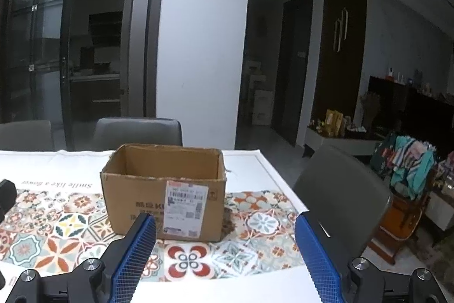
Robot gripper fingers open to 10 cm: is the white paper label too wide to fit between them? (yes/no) no
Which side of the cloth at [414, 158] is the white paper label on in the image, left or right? left
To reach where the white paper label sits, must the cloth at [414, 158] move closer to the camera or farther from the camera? closer
